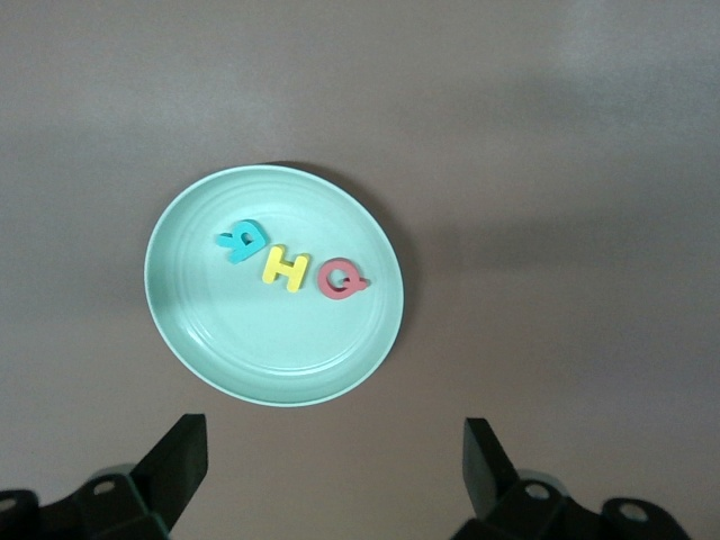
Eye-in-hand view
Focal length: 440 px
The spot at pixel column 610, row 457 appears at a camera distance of 40.1 cm.
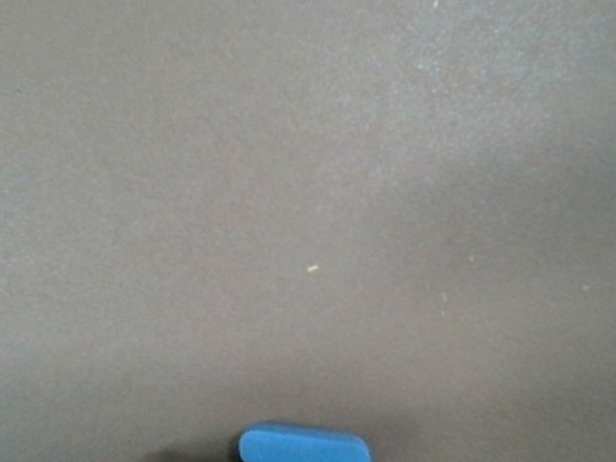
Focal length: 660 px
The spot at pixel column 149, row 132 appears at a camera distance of 16.1 cm.
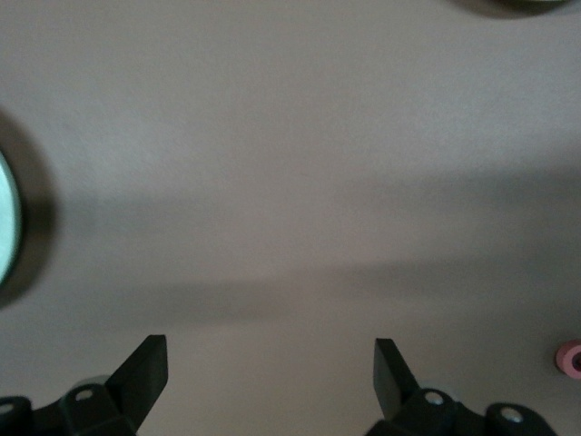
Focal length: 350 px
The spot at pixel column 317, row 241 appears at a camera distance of 29.4 cm.
